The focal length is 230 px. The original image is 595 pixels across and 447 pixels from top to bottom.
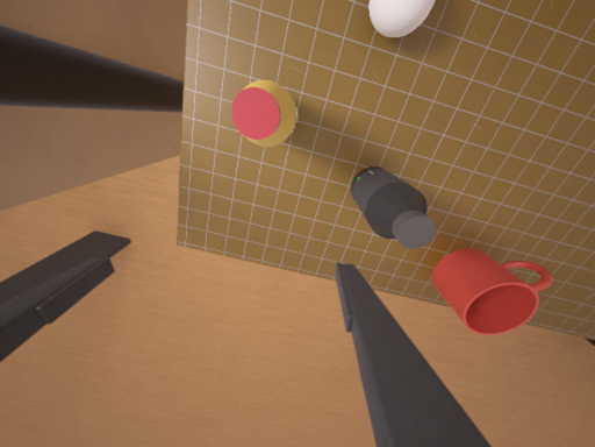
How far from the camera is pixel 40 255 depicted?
144.9cm

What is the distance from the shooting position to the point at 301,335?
1.705 meters

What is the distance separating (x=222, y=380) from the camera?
1949mm

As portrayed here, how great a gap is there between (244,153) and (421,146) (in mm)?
223

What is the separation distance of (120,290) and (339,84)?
190.2 centimetres

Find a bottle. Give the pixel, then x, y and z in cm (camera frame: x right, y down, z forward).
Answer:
(264,113), at (-2.1, -6.9, 14.3)

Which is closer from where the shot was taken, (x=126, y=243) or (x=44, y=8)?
(x=44, y=8)

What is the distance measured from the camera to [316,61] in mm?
251

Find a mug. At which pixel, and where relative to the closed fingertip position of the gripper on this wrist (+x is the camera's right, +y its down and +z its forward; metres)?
[494, 305], offset (0.325, 0.101, 0.233)

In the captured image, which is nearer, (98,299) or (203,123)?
(203,123)

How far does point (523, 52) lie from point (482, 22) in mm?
57

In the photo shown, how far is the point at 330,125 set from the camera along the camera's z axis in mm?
278

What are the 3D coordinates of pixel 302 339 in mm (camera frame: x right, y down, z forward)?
(39, 868, 1721)

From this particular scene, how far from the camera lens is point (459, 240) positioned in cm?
34.1

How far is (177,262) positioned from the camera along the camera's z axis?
1.450 m

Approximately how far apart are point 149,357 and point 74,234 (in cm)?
112.7

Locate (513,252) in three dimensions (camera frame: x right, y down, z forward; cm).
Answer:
(32.7, 4.3, 34.7)

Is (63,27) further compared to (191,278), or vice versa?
(191,278)

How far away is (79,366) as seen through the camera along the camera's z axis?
1908 millimetres
